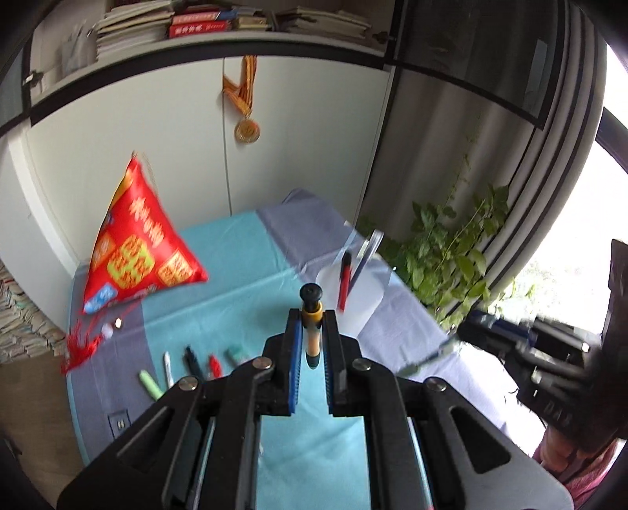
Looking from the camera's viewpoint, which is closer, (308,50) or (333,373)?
(333,373)

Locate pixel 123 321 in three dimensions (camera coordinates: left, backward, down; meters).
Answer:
(0.290, -0.268, 0.099)

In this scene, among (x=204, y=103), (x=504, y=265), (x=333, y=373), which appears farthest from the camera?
(x=504, y=265)

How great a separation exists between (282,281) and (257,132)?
39.0cm

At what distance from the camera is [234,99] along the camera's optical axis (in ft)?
1.464

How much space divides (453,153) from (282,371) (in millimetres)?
780

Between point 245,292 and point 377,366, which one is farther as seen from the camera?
point 245,292

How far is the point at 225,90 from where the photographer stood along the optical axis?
423mm

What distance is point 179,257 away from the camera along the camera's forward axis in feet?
0.978

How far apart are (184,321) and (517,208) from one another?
0.806 m

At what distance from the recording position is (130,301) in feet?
0.965

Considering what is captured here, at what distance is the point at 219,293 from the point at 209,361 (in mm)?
107

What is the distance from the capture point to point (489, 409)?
0.231 m

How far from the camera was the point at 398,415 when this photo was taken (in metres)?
0.054

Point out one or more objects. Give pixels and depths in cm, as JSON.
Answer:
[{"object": "worktop", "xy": [251, 274], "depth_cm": 36.8}, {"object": "yellow pen", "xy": [312, 321], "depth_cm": 11.6}]

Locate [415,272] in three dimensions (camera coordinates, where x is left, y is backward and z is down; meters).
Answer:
(-0.233, -0.529, 0.037)

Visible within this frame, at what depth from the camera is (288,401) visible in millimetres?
67

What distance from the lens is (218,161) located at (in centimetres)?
55.2
